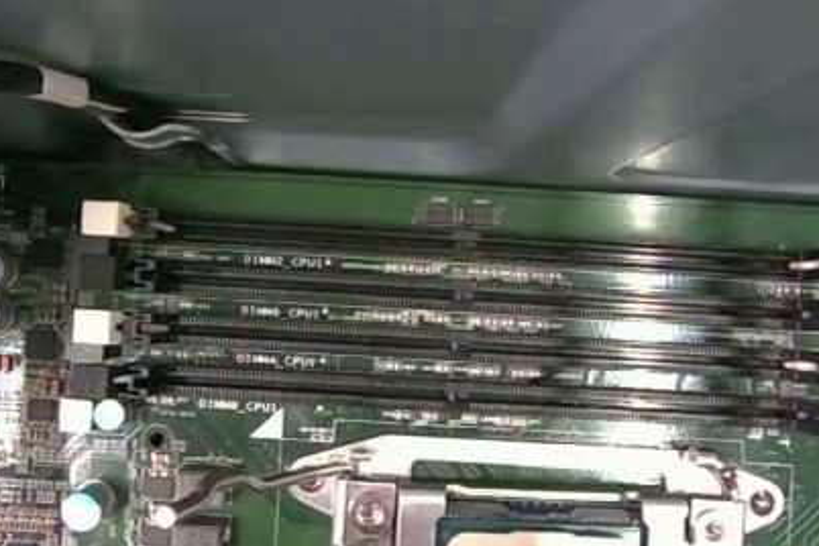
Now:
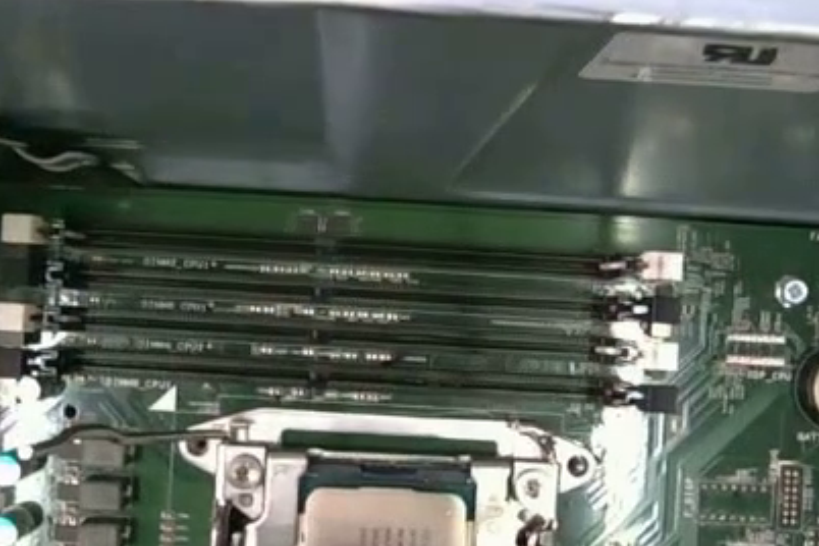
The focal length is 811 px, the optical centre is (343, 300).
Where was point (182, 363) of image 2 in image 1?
[291, 382]
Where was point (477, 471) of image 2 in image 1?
[648, 510]
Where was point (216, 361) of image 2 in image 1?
[332, 379]
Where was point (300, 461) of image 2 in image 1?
[437, 500]
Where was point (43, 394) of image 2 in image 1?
[126, 419]
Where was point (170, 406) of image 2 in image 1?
[275, 433]
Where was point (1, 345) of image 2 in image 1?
[74, 360]
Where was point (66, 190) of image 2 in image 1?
[151, 173]
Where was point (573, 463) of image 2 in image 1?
[755, 499]
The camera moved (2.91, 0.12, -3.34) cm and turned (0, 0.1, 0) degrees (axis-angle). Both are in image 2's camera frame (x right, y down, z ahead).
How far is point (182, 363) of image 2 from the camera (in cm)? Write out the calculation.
Same point in image 1: (291, 382)
Lens distortion: small
With the camera's turn undone = (291, 382) rotated by (0, -0.1, 0) degrees = (290, 382)
Parallax in x = 290 - 182 = 108 px
Pixels from centre = 290 - 343 = -53 px
Depth = (focal length × move right - pixels from centre × move ahead) / parallax = (811 × 2.91 - (-53) × (-3.34)) / 108 = (2360.01 - 177.02) / 108 = 2182.99 / 108 = 20.2 cm
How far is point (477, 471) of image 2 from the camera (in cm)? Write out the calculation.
Same point in image 1: (648, 510)
Lens distortion: small
With the camera's turn undone = (648, 510) rotated by (0, -0.1, 0) degrees = (646, 510)
Parallax in x = 646 - 477 = 169 px
Pixels from centre = 646 - 343 = 303 px
Depth = (focal length × move right - pixels from centre × move ahead) / parallax = (811 × 2.91 - 303 × (-3.34)) / 169 = (2360.01 - (-1012.02)) / 169 = 3372.03 / 169 = 20.0 cm
